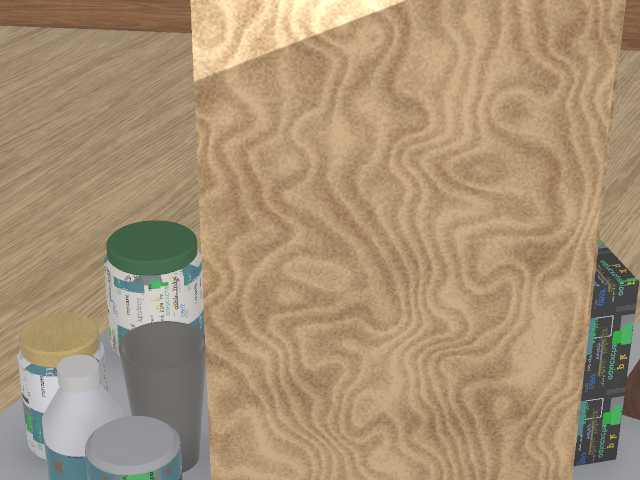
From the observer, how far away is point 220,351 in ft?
2.91

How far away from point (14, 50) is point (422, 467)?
3218mm

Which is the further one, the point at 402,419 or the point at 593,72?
the point at 402,419

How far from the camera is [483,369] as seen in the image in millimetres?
910

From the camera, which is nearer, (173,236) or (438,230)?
(438,230)

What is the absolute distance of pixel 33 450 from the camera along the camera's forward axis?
1133 mm

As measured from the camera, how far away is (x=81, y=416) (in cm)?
99.2

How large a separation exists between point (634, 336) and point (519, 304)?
455 millimetres

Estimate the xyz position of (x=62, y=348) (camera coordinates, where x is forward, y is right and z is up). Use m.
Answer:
(1.084, -0.203, -0.085)

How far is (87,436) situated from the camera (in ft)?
3.26

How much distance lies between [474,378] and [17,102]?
2869mm

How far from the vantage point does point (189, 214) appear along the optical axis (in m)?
3.04

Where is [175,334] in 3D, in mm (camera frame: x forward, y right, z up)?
(1120, -117, -77)

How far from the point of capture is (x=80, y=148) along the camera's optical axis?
3.35 metres

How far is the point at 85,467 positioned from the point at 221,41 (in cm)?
37.1

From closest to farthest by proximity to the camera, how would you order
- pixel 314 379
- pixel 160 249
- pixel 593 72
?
pixel 593 72 < pixel 314 379 < pixel 160 249

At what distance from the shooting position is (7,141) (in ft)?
11.10

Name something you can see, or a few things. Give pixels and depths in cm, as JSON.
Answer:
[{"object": "bottle", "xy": [75, 416], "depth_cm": 99.2}, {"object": "cup", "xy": [167, 384], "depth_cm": 106.7}]
